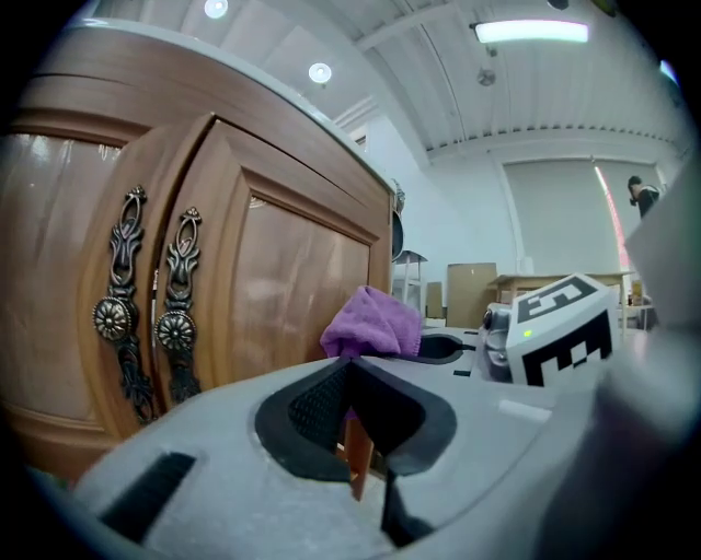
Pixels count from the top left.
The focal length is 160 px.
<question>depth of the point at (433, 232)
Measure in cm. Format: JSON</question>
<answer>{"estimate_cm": 220.7}</answer>
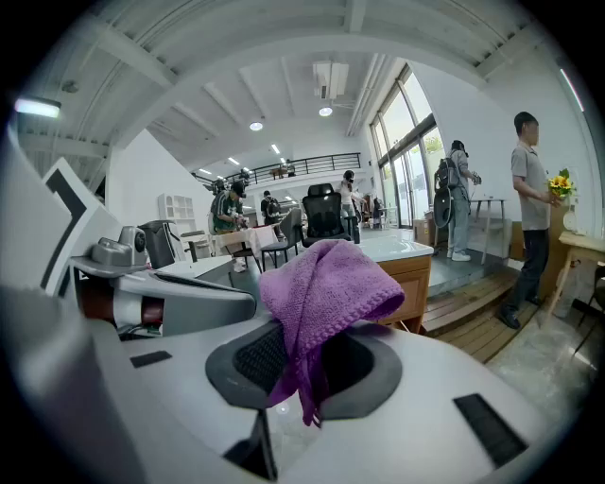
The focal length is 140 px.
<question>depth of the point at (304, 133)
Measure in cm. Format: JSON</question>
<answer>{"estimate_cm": 524.3}</answer>
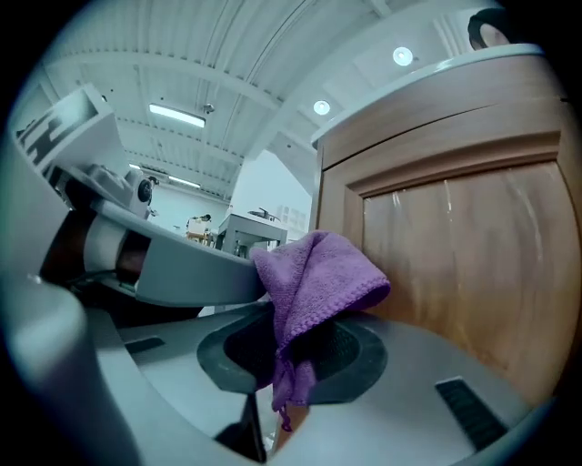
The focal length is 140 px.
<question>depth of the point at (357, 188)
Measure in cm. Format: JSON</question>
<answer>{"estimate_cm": 12.5}</answer>
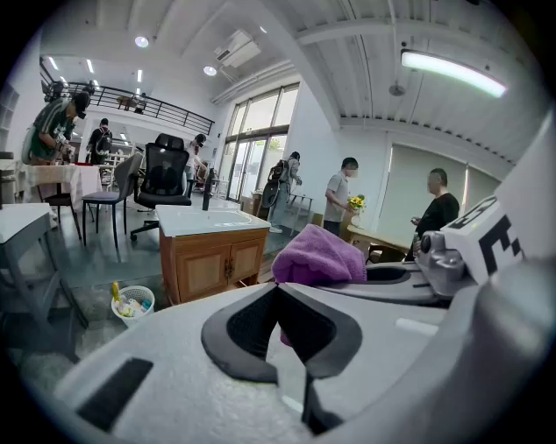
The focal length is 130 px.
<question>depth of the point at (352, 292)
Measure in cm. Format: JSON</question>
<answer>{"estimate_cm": 8.4}</answer>
